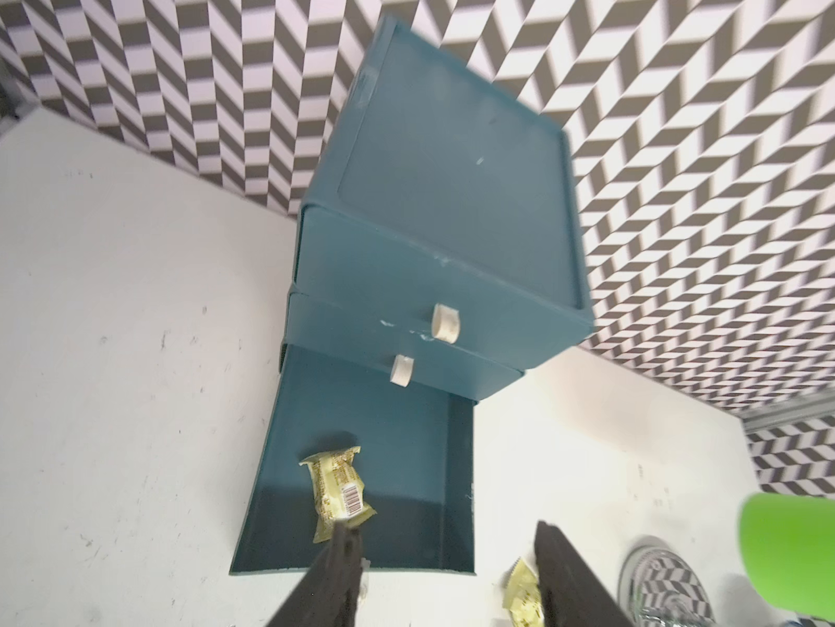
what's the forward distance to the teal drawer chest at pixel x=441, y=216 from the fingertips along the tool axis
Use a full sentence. In the pointing direction, the distance still to close between the jaws and the teal drawer chest at pixel x=441, y=216 is 0.147 m.
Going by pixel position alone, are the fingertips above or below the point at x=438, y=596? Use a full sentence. The fingertips appear above the point at x=438, y=596 in the image.
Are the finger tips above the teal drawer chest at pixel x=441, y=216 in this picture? No.
